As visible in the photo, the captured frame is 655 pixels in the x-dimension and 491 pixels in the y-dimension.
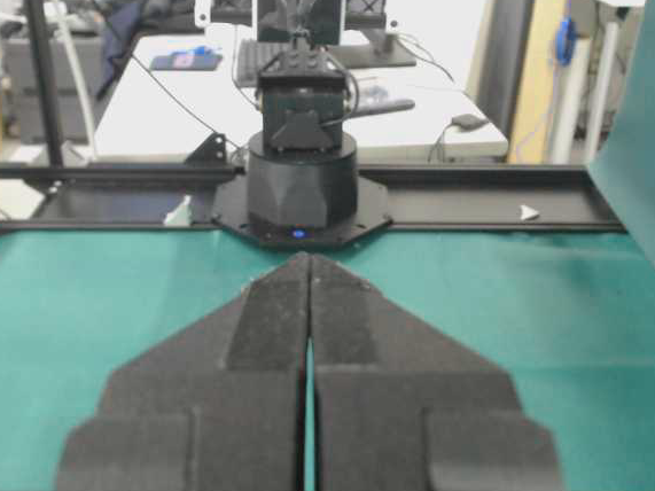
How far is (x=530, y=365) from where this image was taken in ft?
2.050

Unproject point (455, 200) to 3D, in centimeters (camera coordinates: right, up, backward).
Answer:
(15.5, 5.5, -90.6)

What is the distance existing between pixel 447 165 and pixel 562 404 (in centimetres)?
44.3

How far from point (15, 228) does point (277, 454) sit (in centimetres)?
79.8

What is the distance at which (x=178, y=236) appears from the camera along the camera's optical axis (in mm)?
806

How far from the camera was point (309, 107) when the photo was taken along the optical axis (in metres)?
0.732

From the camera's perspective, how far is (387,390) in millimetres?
91

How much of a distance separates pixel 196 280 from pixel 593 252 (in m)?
0.419

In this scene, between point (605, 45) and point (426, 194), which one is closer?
point (426, 194)

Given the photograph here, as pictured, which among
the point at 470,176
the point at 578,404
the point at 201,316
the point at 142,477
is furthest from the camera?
the point at 470,176

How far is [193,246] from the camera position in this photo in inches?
31.03

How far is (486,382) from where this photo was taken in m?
0.092

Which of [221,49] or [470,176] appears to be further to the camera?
[221,49]

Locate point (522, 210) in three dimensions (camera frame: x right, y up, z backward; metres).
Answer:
(0.230, 0.041, -0.888)

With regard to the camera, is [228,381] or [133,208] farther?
[133,208]

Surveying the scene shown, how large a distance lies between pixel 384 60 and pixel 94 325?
38.18 inches

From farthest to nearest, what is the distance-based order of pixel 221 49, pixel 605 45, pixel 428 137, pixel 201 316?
pixel 605 45
pixel 221 49
pixel 428 137
pixel 201 316

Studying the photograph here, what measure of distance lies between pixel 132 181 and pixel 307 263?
2.693 feet

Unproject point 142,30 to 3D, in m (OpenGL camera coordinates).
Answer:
(-0.448, 0.522, -1.805)

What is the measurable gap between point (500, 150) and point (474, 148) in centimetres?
4.2

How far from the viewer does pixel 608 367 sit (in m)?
0.625

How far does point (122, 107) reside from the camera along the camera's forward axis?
1.200 metres

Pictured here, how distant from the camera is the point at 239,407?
0.086 m
